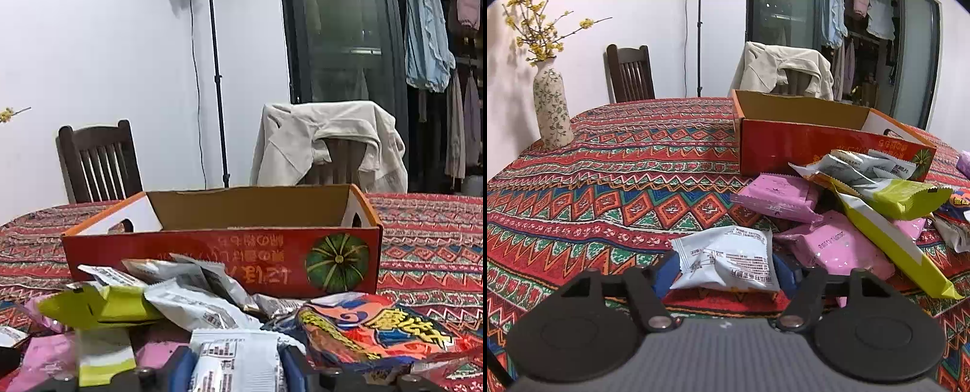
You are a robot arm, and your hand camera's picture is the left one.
> How far away does the point at (x=314, y=128) sit from the point where this was shot in mm? A rough figure will do.
1277 mm
> Would you say the point at (x=415, y=198) or the beige jacket at pixel (x=340, y=121) is farther from the camera?
the beige jacket at pixel (x=340, y=121)
> Let me check the distance from the open red cardboard box at pixel (x=237, y=255) to the beige jacket at pixel (x=340, y=121). I need it in mm. A rough figure will do.
1041 mm
> Less than 1500 mm between the lens and the point at (x=199, y=85)?
no
> Check the photo: how much farther is the point at (x=299, y=1) than the point at (x=406, y=295) in mm? A rough figure will do.
1621 mm
> Can you see whether the point at (x=156, y=296) or the open red cardboard box at pixel (x=237, y=255) is farther from the camera?
the open red cardboard box at pixel (x=237, y=255)
